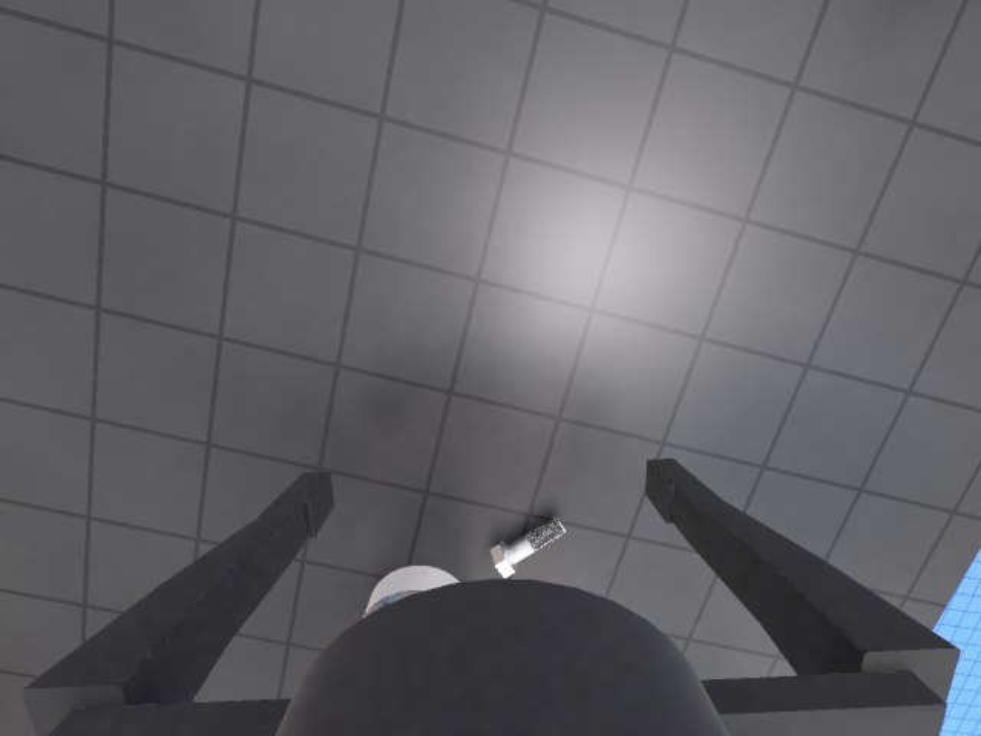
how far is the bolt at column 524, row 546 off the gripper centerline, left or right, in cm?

Right: 1.5 centimetres.

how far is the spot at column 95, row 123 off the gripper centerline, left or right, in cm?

Left: 13.6 centimetres.

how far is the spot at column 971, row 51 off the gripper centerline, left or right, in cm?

Right: 16.8 centimetres.

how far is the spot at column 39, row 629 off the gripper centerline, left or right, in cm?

Left: 20.6 centimetres.

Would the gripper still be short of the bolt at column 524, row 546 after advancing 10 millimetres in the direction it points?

Yes.

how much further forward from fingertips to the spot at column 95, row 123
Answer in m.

About 0.039 metres.

